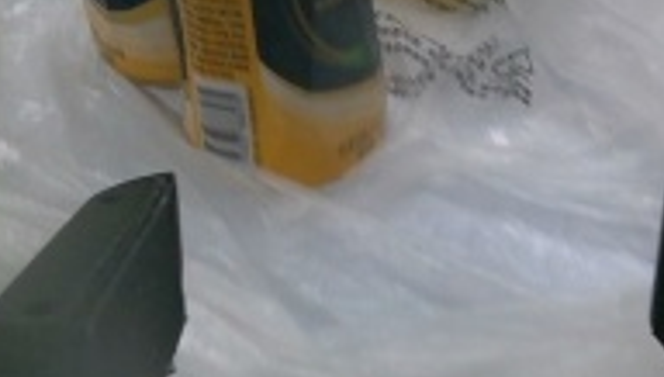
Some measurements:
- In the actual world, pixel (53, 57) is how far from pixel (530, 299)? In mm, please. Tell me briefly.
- Just about 183 millimeters.
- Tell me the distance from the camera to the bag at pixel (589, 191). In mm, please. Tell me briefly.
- The camera is 210 millimeters from the bag at pixel (589, 191).
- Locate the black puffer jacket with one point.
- I can't spot any black puffer jacket.
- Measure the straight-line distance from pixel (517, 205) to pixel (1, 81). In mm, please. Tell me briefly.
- 177 millimeters
